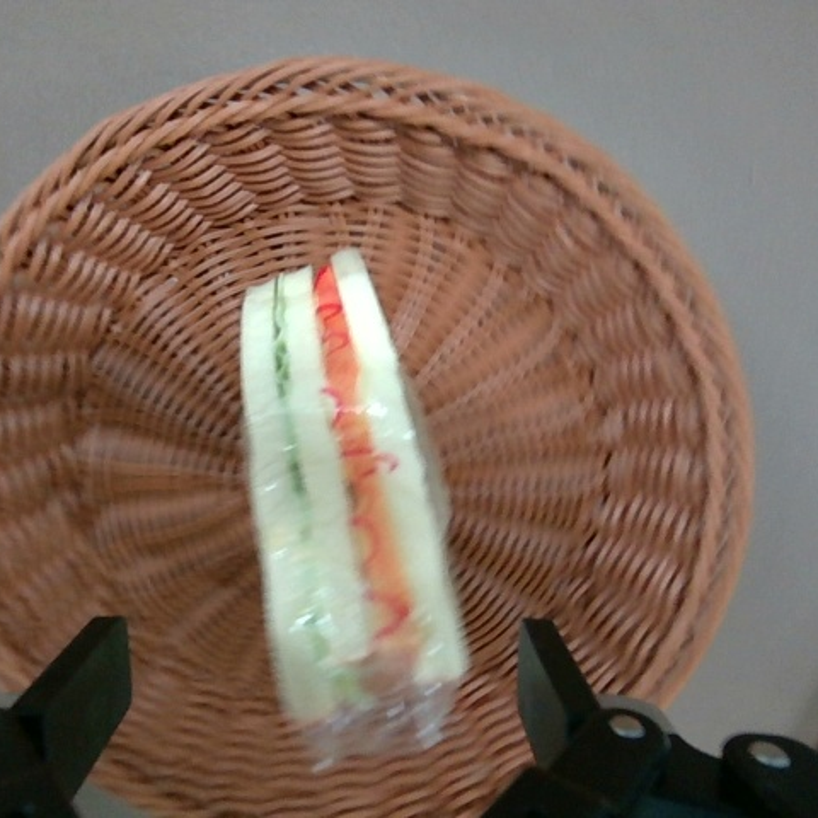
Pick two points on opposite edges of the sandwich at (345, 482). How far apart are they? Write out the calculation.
Actual span: about 14.3 cm
Edges: (317, 272), (380, 745)
Span in pixels = sqrt((380 - 317)^2 + (745 - 272)^2) = 477 px
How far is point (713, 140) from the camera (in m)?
0.266
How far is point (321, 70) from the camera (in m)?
0.206
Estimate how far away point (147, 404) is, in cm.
27.3
